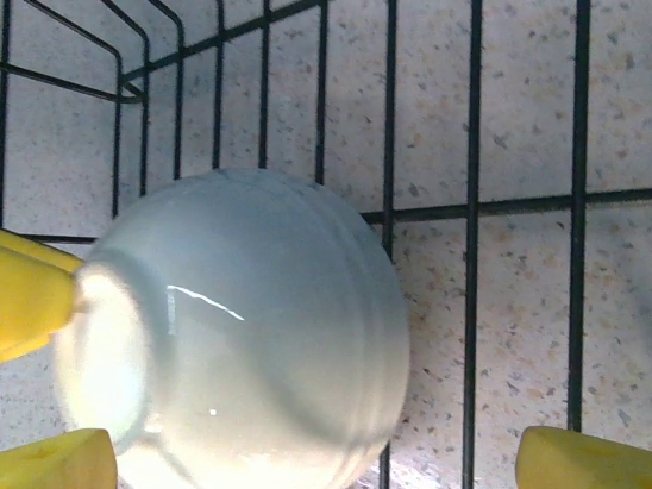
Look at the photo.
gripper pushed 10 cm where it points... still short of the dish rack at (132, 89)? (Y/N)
Y.
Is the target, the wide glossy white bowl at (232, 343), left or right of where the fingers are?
That's left.
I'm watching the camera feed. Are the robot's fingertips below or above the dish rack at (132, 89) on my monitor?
The robot's fingertips appear below the dish rack at (132, 89) in the photo.
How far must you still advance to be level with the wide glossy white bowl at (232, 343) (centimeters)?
I'd say 1.7 cm.
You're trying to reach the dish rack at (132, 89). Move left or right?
Left, no doubt.
